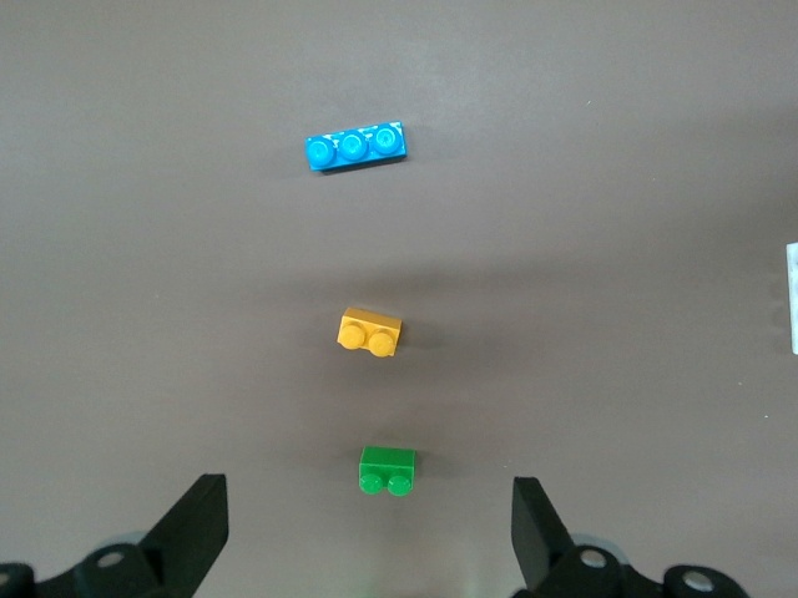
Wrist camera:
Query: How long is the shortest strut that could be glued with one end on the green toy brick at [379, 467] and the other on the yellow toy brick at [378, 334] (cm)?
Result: 13.4 cm
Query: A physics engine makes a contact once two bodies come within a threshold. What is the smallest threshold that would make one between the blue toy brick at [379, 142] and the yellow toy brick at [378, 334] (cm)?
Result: 14.6 cm
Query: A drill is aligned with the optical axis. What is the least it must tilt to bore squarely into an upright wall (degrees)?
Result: 75°
